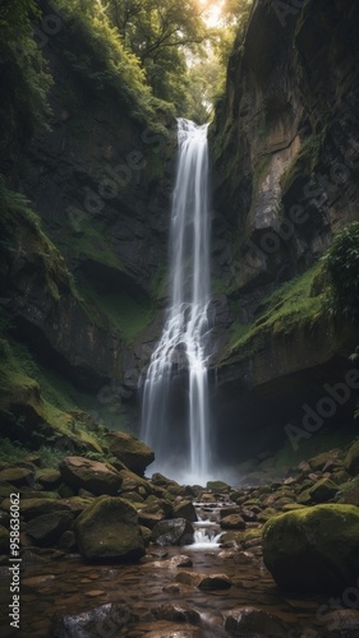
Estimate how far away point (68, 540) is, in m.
6.812
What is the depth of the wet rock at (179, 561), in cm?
651.6
